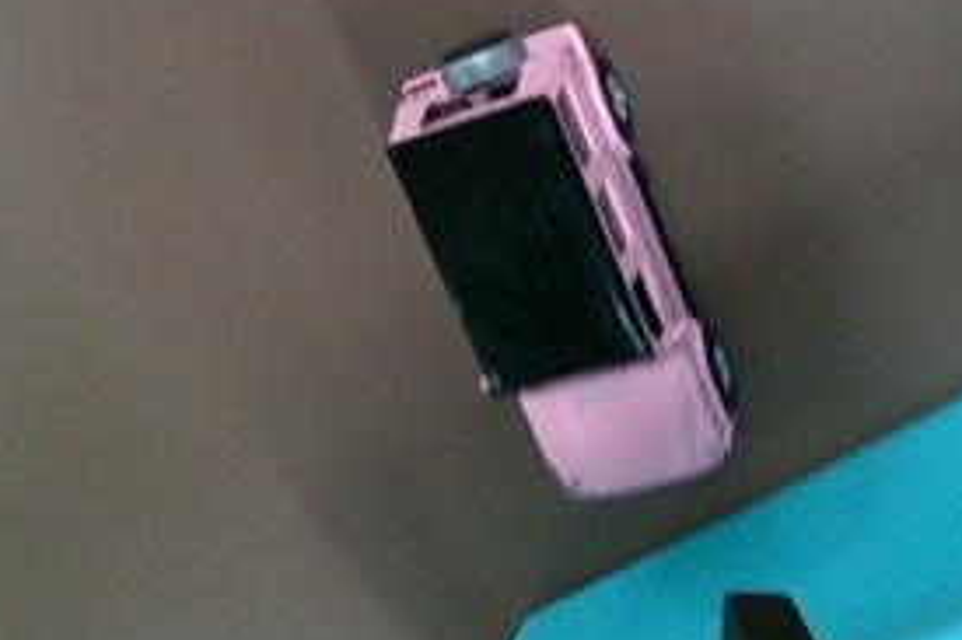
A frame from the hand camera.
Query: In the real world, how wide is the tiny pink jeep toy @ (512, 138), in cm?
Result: About 5.8 cm.
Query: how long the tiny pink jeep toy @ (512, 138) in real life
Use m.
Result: Around 0.126 m, longest side.
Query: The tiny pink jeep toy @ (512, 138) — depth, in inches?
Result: 12.5 in.
